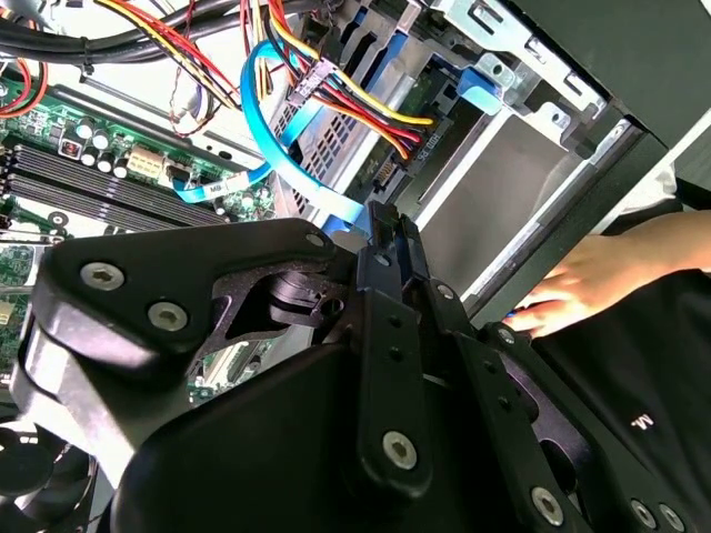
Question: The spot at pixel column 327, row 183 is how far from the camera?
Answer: That's 7.5 inches.

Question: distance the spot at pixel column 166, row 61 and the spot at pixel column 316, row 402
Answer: It's about 10.1 inches.

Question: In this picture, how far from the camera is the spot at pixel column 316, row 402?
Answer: Its depth is about 3.0 inches.

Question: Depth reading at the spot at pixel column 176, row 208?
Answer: Depth: 12.0 inches.

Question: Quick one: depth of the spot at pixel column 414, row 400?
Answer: Estimated at 3.0 inches.

